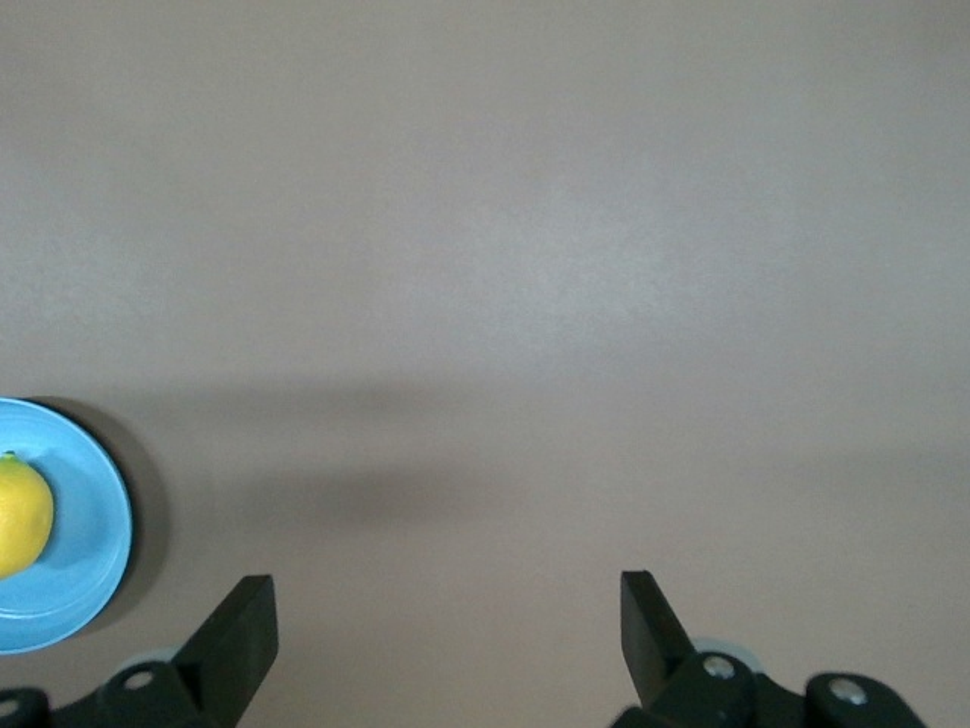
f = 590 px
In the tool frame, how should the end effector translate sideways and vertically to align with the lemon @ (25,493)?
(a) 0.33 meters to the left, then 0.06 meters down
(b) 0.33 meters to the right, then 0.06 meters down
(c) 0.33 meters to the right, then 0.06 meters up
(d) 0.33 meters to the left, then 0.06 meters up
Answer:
(a)
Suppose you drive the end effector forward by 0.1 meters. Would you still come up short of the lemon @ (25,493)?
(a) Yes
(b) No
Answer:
(a)
